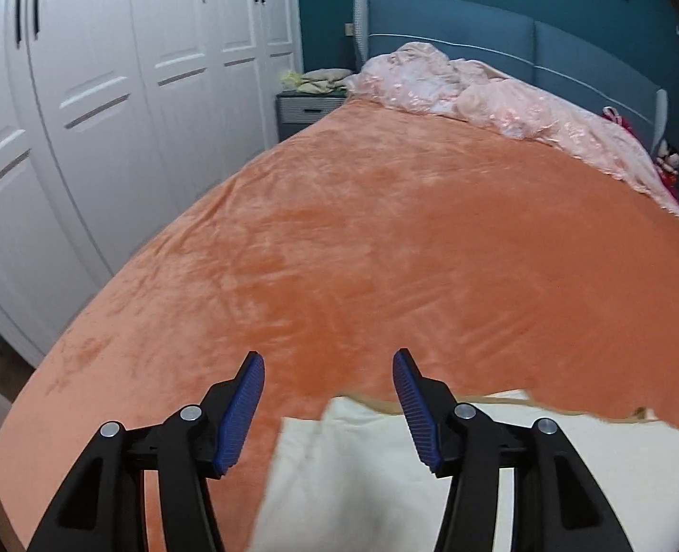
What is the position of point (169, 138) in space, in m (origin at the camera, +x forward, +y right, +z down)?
(0.870, -0.628, -0.517)

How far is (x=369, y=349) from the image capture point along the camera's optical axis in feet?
0.87

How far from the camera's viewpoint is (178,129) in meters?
0.90

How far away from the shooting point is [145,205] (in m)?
0.87

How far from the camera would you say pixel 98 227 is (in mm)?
698

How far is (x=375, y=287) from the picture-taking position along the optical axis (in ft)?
1.04

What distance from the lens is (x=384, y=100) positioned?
0.97 meters

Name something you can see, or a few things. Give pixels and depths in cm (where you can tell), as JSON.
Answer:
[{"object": "blue headboard", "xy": [518, 40]}, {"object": "crumpled pink quilt", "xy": [494, 102], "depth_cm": 84.0}, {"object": "orange bedspread", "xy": [399, 254], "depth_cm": 36.1}, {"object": "nightstand", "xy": [308, 107], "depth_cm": 138.1}, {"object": "cream quilted cloth", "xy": [355, 483], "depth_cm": 15.2}]

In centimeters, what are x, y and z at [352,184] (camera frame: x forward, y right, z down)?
(49.0, 2.3, -15.7)

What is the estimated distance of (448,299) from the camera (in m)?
0.31

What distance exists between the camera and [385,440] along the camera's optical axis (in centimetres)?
17.3

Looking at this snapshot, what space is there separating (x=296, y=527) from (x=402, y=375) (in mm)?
129

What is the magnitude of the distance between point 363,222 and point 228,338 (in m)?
0.24

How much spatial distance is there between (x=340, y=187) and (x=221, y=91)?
100.7 centimetres

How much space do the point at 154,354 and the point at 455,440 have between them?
0.28m

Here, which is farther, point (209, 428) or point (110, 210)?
point (110, 210)

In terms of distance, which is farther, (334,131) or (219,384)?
(334,131)

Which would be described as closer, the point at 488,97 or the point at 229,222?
the point at 229,222
